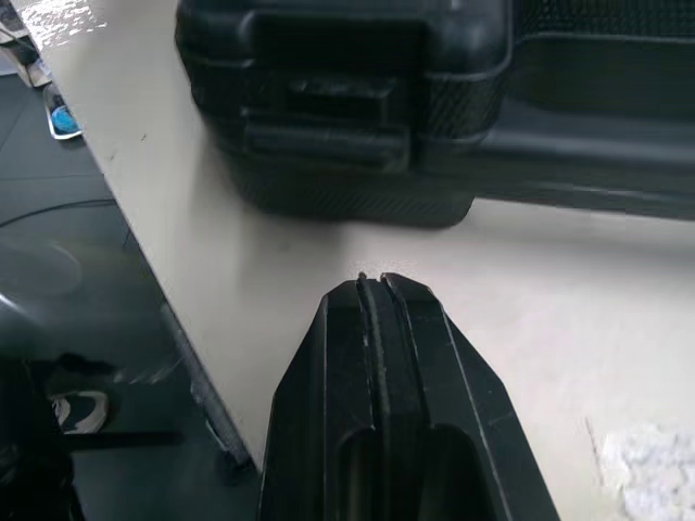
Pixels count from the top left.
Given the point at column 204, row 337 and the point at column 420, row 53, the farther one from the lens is the point at column 204, row 337.
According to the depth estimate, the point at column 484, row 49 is eighty-two millimetres from the camera.
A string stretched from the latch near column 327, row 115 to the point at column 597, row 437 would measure ninety-four millimetres.
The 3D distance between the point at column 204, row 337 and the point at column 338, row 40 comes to seventy-six millimetres.
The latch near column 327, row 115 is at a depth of ninety-seven millimetres.
